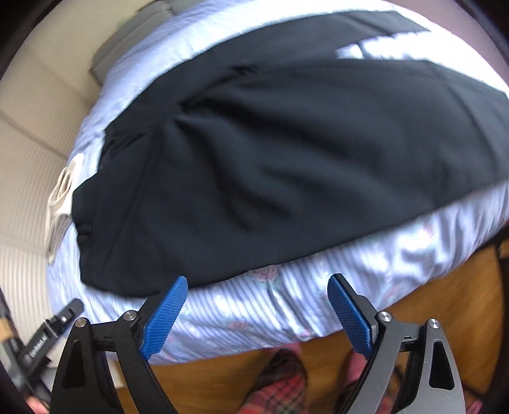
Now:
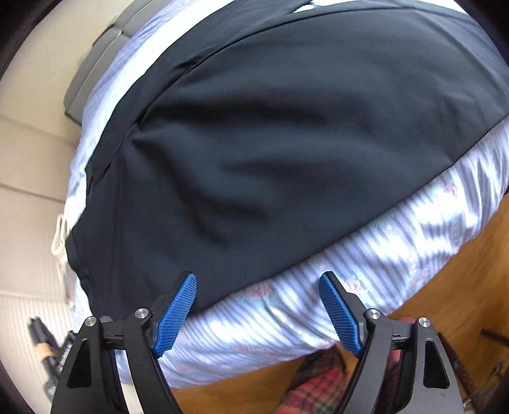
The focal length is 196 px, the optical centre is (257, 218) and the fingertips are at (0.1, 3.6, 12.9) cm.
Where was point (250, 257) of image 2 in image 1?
[269, 244]
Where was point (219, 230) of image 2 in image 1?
[247, 218]
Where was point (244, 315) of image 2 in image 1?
[248, 293]
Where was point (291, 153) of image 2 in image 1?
[317, 173]
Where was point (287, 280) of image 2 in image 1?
[292, 269]
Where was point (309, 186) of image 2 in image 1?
[326, 201]
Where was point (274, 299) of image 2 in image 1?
[278, 283]
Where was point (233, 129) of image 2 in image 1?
[276, 142]
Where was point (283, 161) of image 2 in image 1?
[310, 178]
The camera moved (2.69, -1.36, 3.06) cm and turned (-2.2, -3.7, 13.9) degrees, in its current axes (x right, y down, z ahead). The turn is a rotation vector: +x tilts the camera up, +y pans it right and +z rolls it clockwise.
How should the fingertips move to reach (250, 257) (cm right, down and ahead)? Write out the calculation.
Same point in image 1: (269, 244)
Lens distortion: small
With the camera's turn undone = (269, 244) rotated by (2.2, 3.7, -13.9) degrees = (287, 231)
Parallax in x = 287 - 250 = 37 px
Pixels from centre = 287 - 257 = 30 px
Depth = (focal length * move right - pixels from centre * move ahead) / parallax = (196 * 2.69 - 30 * 3.06) / 37 = (527.24 - 91.8) / 37 = 435.44 / 37 = 11.8 cm
Right of the camera = (x - centre x) * depth / focal length = (250 - 257) * 11.8 / 196 = -0.4 cm
Down from the camera = (y - centre y) * depth / focal length = (257 - 218) * 11.8 / 196 = 2.3 cm
From the fingertips = (right, down, depth) - fingertips = (-0.4, 2.3, 11.8) - (0.1, 3.6, 12.9) = (-0.5, -1.3, -1.1) cm
Between the fingers? maybe
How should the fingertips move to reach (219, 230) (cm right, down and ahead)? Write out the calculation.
Same point in image 1: (247, 218)
Lens distortion: small
With the camera's turn undone = (247, 218) rotated by (2.2, 3.7, -13.9) degrees = (259, 211)
Parallax in x = 259 - 219 = 40 px
Pixels from centre = 259 - 257 = 2 px
Depth = (focal length * move right - pixels from centre * move ahead) / parallax = (196 * 2.69 - 2 * 3.06) / 40 = (527.24 - 6.12) / 40 = 521.12 / 40 = 13.0 cm
Right of the camera = (x - centre x) * depth / focal length = (219 - 257) * 13.0 / 196 = -2.5 cm
Down from the camera = (y - centre y) * depth / focal length = (230 - 218) * 13.0 / 196 = 0.8 cm
From the fingertips = (right, down, depth) - fingertips = (-2.5, 0.8, 13.0) - (0.1, 3.6, 12.9) = (-2.6, -2.8, 0.1) cm
Between the fingers? no
